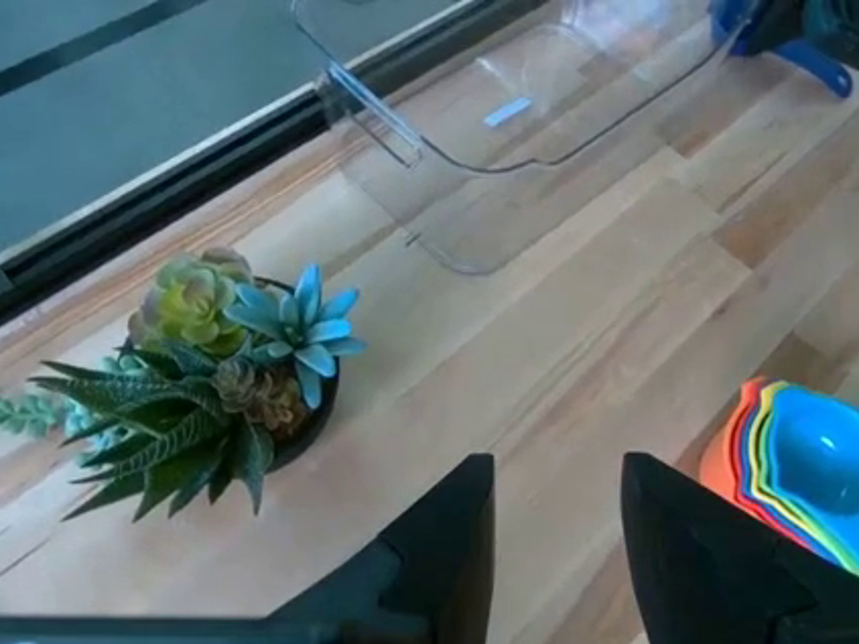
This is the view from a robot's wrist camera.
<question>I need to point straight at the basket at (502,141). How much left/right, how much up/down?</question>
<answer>left by 0.014 m, up by 0.050 m</answer>
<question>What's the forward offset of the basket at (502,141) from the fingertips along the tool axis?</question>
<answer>0.399 m</answer>
